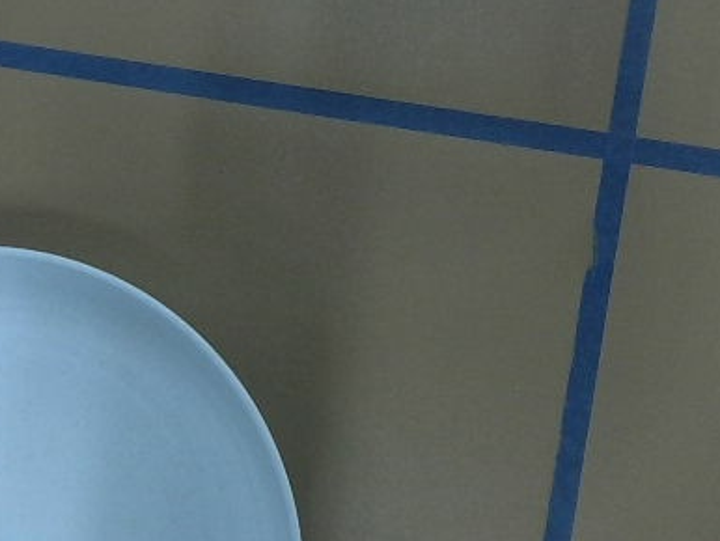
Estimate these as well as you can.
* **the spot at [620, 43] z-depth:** 32 cm
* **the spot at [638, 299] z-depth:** 32 cm
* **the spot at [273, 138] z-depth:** 32 cm
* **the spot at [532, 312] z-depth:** 32 cm
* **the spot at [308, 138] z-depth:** 32 cm
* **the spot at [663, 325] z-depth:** 32 cm
